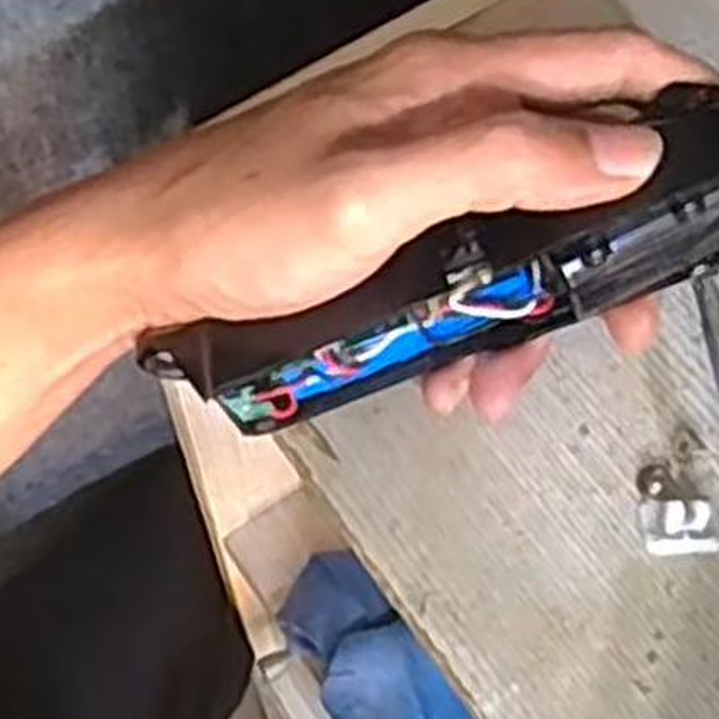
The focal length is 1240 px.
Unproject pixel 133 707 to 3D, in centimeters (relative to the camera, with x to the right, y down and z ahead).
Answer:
(-11.7, 18.0, 63.5)

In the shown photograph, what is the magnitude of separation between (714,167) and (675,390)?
7.4 cm

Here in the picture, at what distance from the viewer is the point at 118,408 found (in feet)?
2.32

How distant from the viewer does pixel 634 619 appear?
0.31 meters

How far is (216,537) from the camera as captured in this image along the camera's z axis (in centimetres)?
59.3

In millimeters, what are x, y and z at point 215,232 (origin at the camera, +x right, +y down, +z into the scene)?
(-33, -29, 282)

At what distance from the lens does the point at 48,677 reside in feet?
2.03

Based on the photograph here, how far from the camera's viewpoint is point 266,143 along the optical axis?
284 mm

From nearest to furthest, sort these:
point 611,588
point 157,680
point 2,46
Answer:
point 611,588
point 2,46
point 157,680

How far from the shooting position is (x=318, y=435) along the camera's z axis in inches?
12.97

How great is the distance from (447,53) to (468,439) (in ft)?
0.33

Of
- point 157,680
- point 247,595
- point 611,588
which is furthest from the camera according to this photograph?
point 247,595

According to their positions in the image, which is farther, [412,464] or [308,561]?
[308,561]

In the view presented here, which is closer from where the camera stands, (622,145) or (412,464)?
(622,145)

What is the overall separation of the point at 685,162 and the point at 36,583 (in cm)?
49.5

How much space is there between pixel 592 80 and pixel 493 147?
4.3 cm

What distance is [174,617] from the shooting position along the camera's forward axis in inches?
25.98

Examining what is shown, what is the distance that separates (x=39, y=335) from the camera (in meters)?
0.32

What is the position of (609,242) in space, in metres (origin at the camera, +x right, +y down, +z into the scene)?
(0.058, -0.027, 0.290)

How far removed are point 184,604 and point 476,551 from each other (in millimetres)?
380

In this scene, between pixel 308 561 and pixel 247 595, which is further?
pixel 247 595

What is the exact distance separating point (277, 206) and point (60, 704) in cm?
42.6

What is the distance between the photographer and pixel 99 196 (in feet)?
0.99
